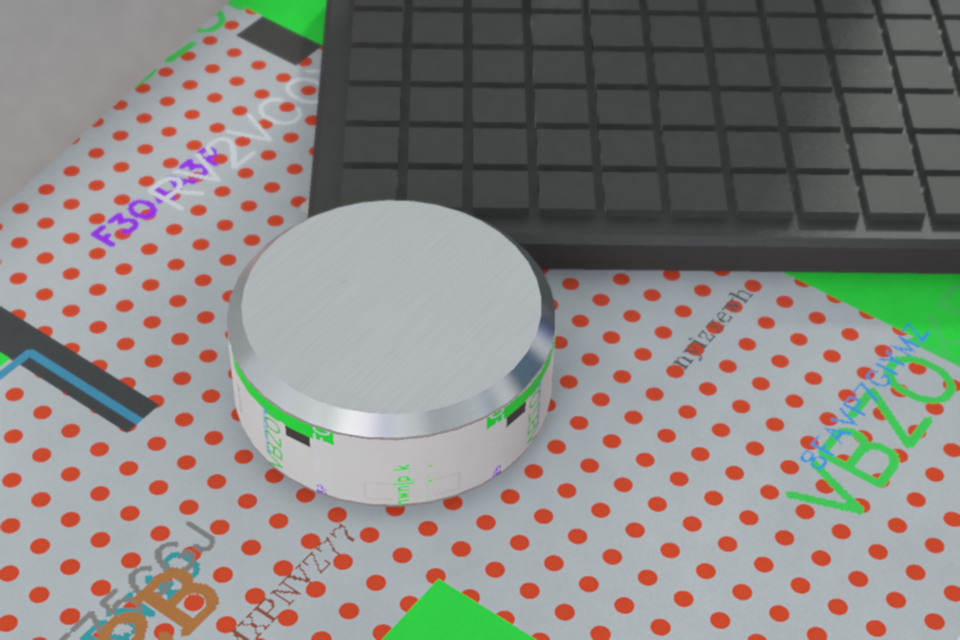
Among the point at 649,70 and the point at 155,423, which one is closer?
the point at 155,423

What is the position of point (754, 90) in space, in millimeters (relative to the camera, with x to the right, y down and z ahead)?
(85, -71, 567)

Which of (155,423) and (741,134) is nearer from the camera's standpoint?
(155,423)

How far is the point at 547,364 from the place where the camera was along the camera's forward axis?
469 millimetres

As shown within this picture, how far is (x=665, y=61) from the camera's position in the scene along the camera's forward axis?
0.57 metres

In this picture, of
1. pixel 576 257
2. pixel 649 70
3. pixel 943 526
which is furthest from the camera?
pixel 649 70

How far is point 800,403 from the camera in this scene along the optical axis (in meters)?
0.50

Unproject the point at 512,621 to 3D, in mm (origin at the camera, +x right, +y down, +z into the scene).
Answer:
(8, 73, 446)

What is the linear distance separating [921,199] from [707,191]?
0.203 ft

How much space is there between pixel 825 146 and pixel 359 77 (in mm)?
143

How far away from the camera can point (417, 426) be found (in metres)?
0.45

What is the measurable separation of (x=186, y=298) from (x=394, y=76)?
3.93 inches

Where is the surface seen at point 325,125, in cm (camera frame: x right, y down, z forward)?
(-4.7, -5.9, 55.2)

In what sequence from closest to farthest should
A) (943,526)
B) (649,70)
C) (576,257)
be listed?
1. (943,526)
2. (576,257)
3. (649,70)

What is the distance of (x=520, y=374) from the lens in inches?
18.02

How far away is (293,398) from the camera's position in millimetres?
450

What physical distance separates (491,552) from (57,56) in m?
0.20

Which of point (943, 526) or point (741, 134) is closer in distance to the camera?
point (943, 526)

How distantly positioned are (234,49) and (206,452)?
171mm

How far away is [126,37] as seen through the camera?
570mm

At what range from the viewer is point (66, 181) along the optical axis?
553 mm

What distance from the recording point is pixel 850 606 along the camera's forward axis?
45.2cm

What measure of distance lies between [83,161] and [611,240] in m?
0.17
